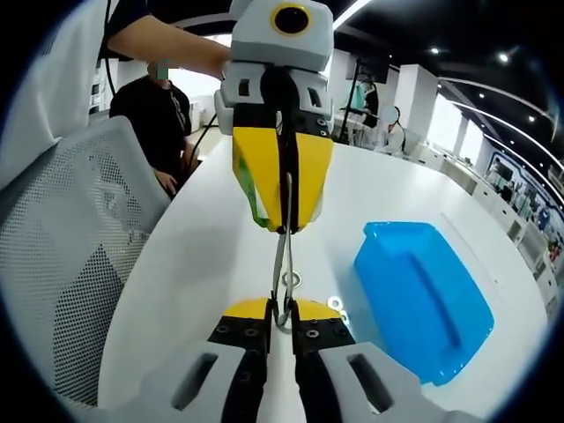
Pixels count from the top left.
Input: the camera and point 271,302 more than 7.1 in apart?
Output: no
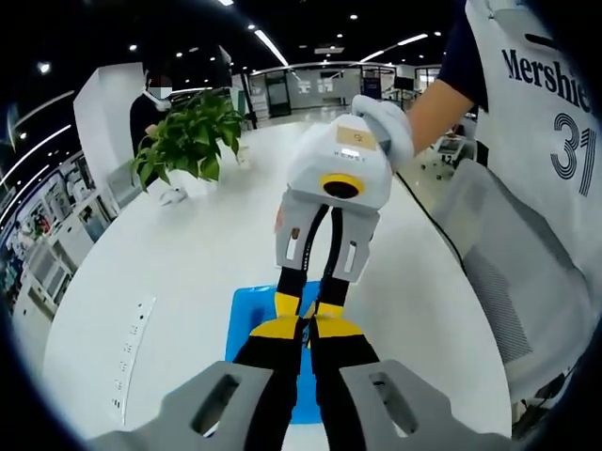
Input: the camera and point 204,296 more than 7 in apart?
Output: yes
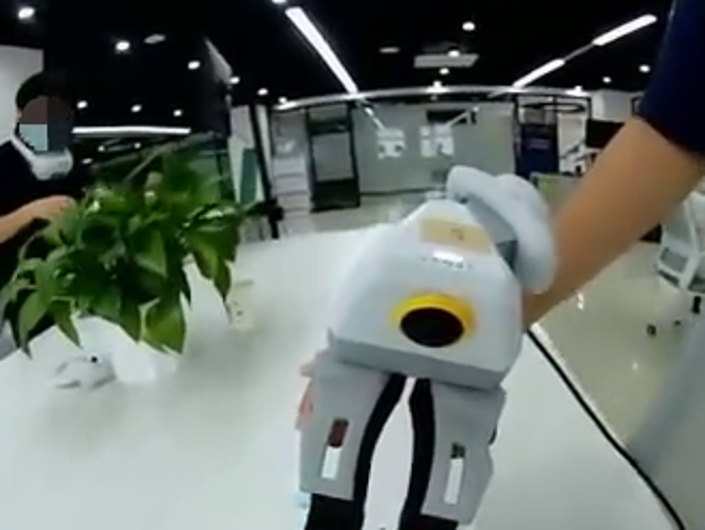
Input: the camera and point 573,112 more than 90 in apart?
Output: yes
